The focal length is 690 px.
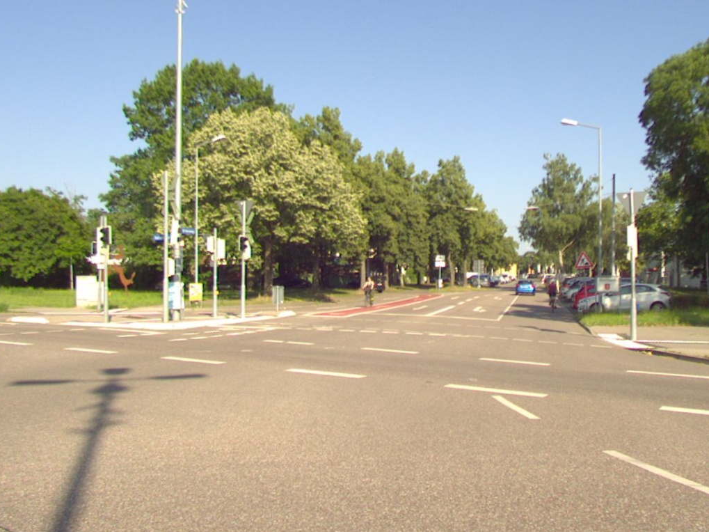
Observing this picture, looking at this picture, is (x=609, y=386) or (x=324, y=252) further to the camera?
(x=324, y=252)

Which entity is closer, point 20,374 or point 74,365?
point 20,374

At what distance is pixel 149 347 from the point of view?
15.7 m

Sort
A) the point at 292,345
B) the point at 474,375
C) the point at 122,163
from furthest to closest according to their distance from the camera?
the point at 122,163 → the point at 292,345 → the point at 474,375

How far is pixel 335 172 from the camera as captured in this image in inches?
1673

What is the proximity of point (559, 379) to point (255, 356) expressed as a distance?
6.01 meters

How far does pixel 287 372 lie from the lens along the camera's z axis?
11160 millimetres

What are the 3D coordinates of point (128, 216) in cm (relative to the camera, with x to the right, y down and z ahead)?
(-2074, -444, 6482)

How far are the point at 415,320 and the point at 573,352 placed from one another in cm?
1222

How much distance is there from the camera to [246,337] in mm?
18557

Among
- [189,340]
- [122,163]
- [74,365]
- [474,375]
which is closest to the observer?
[474,375]

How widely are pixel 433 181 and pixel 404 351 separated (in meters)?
63.2

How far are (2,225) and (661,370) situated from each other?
68.7m

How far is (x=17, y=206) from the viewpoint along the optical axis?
70167 mm

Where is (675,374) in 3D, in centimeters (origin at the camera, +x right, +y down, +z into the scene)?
(539, 177, 1143)

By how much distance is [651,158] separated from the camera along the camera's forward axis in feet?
206

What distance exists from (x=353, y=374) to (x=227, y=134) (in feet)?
105

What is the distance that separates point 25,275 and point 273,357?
62.3m

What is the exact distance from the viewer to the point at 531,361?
13602 millimetres

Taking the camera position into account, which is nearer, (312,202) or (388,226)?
(312,202)

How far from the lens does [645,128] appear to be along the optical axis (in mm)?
60692

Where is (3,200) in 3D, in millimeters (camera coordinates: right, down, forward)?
(-34755, -6240, 70398)

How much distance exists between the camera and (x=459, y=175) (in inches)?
3057
